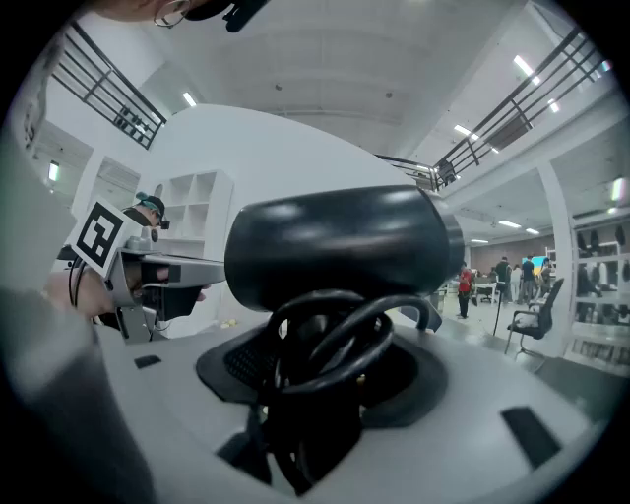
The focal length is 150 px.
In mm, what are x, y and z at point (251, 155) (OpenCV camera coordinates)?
(-722, -1025, 1396)

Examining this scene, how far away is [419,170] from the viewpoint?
9.473 feet

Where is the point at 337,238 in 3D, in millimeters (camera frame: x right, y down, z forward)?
(11, -6, 83)

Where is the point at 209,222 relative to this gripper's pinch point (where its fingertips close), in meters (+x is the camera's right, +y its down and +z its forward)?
(-0.918, -0.272, 0.993)

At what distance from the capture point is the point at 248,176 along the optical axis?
4.495 ft

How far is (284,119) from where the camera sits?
1.434 m

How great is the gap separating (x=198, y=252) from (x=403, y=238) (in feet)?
4.837

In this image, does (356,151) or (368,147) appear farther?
(368,147)

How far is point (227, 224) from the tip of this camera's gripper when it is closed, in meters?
1.534

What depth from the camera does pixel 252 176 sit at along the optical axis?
53.84 inches

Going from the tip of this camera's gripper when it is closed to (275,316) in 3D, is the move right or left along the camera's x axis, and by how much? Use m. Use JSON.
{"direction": "left", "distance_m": 0.020}

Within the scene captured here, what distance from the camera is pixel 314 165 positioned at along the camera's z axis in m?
1.343

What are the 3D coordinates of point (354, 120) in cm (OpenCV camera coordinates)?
(113.5, -390.1, 364.1)

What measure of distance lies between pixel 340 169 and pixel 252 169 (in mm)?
898

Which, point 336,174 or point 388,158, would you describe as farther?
point 388,158

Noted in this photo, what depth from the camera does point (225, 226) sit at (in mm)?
1329

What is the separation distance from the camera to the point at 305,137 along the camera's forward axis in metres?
1.387

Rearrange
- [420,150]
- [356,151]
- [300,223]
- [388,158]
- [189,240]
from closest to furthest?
[300,223]
[189,240]
[356,151]
[388,158]
[420,150]

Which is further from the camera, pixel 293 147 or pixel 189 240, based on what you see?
pixel 293 147

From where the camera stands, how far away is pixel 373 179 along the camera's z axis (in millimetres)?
1309

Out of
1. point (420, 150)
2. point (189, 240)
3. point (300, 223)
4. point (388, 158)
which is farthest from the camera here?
point (420, 150)

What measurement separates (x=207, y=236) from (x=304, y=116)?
4.769m

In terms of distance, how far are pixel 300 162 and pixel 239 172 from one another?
26.10 inches

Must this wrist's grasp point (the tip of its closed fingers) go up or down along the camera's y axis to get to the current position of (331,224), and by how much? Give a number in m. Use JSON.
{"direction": "up", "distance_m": 0.067}

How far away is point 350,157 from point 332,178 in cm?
33.0

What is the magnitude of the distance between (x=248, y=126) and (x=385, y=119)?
403.7cm

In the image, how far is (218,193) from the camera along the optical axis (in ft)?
3.824
